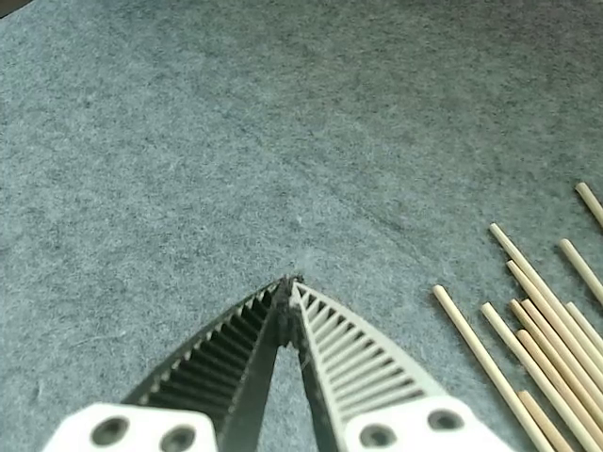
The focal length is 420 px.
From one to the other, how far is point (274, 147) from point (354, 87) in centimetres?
7.8

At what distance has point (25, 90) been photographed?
0.973ft

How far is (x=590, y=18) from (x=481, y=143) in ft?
0.585

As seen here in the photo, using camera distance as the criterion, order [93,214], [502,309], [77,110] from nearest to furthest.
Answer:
[502,309]
[93,214]
[77,110]

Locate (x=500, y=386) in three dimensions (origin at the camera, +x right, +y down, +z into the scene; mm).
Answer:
(95, 76, 203)

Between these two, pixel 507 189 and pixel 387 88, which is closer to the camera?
pixel 507 189

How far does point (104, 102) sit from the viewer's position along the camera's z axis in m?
0.292

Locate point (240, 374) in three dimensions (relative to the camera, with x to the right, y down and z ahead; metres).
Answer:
(-0.013, 0.033, 0.094)

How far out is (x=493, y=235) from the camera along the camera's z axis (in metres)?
0.246

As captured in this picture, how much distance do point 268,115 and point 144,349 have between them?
0.547 ft

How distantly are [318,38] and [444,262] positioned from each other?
20.0 centimetres

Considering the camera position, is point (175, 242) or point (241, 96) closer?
point (175, 242)

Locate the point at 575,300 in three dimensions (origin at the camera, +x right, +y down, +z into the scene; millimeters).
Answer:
(146, 39, 227)

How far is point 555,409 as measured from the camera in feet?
0.653

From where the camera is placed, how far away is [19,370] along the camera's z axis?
20.6 centimetres

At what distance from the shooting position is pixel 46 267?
232mm

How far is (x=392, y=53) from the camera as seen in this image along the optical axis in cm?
32.2

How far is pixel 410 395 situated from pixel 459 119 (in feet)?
0.811

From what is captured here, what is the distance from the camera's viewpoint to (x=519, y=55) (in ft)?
1.058

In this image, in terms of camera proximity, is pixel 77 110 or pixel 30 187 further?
pixel 77 110

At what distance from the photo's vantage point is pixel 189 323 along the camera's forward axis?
21.9cm

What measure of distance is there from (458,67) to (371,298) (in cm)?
19.5

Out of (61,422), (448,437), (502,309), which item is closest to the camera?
(448,437)
